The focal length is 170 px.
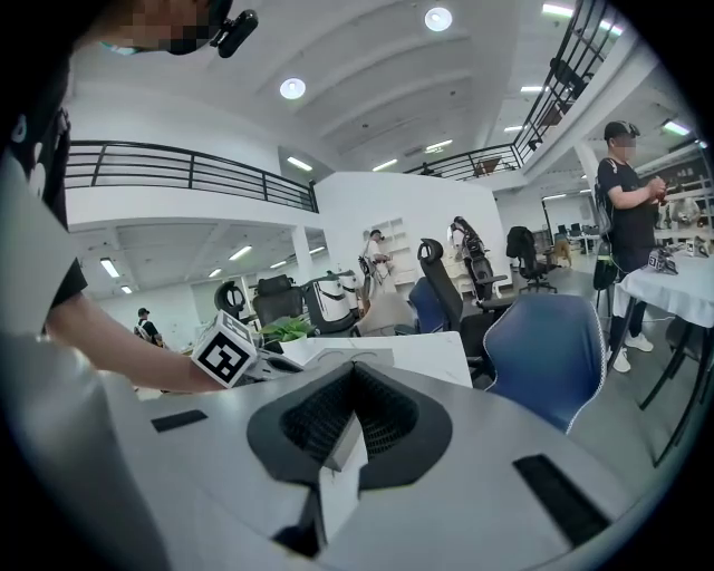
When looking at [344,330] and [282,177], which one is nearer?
[344,330]

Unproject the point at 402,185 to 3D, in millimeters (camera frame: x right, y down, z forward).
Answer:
(929, -2002, 3175)

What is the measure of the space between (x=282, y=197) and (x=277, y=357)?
4042mm

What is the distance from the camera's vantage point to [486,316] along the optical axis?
3.619ft

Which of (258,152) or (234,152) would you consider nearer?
(234,152)

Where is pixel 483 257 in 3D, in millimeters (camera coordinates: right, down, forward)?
(1972, -382, 2262)

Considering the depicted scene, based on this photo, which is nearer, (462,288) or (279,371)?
(279,371)

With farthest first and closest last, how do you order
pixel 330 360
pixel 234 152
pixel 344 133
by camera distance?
pixel 344 133
pixel 234 152
pixel 330 360

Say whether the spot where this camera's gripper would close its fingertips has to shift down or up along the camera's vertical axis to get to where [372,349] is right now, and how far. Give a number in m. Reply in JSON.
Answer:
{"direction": "down", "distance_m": 0.151}

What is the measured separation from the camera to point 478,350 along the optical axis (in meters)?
0.864

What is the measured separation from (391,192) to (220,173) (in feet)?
11.032

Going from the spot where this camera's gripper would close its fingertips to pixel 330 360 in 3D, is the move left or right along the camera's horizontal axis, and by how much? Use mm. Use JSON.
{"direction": "left", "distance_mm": 73}

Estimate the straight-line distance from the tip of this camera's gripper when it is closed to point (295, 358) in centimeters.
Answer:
57.3

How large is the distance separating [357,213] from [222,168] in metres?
2.866

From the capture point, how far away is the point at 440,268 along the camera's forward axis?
3.722ft

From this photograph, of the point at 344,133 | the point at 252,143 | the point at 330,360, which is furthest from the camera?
the point at 344,133

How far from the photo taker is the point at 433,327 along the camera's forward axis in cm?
138.0

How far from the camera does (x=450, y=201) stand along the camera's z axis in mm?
2859

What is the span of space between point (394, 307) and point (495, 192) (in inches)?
190.05

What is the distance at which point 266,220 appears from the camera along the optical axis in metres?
2.813

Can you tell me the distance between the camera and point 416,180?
10.020 feet

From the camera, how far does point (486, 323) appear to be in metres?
1.025

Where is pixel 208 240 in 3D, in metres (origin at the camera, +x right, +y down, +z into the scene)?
(-3.334, -0.917, 2.962)

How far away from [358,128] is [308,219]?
13.056ft

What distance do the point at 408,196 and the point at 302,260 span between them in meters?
2.611

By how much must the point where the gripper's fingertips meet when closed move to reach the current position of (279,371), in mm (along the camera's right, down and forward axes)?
(-118, 92, 130)

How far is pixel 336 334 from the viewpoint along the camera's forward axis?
2916mm
